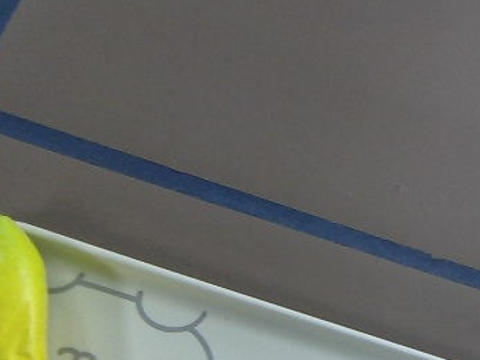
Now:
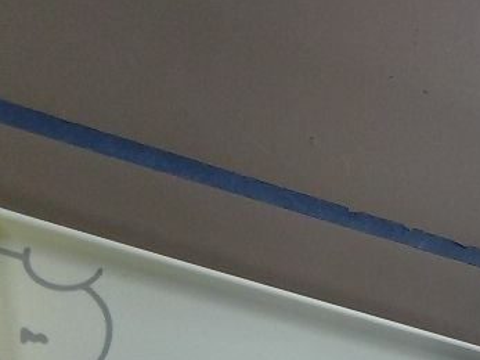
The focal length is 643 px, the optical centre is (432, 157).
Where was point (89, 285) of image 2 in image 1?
[194, 327]
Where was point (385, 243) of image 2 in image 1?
[464, 289]
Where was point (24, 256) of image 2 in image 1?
[137, 299]
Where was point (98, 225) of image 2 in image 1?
[203, 269]
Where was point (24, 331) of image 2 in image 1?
out of view
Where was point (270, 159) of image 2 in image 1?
[358, 207]
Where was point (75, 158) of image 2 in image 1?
[183, 206]
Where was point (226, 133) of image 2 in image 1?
[318, 182]
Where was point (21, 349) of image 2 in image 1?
out of view
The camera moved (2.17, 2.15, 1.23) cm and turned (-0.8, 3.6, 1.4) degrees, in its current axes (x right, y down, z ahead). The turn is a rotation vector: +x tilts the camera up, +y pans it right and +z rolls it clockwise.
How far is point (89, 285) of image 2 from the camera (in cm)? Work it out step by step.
Match in image 1: (194, 327)
Lens distortion: small
Corrected for the turn = (194, 327) rotated by (0.8, -3.6, -1.4) degrees = (152, 328)
Parallax in x = 152 − 89 = 63 px
Pixels from centre = 152 − 432 = -280 px
Depth = (focal length × move right − pixels from centre × move ahead) ÷ parallax = (643 × 2.17 − (-280) × 1.23) ÷ 63 = (1395.31 − (-344.4)) ÷ 63 = 1739.71 ÷ 63 = 27.6 cm
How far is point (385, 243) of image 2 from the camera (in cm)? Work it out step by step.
Match in image 1: (464, 289)
Lens distortion: small
Corrected for the turn = (464, 289) rotated by (0.8, -3.6, -1.4) degrees = (427, 279)
Parallax in x = 427 − 385 = 42 px
Pixels from centre = 427 − 432 = -5 px
Depth = (focal length × move right − pixels from centre × move ahead) ÷ parallax = (643 × 2.17 − (-5) × 1.23) ÷ 42 = (1395.31 − (-6.15)) ÷ 42 = 1401.46 ÷ 42 = 33.4 cm
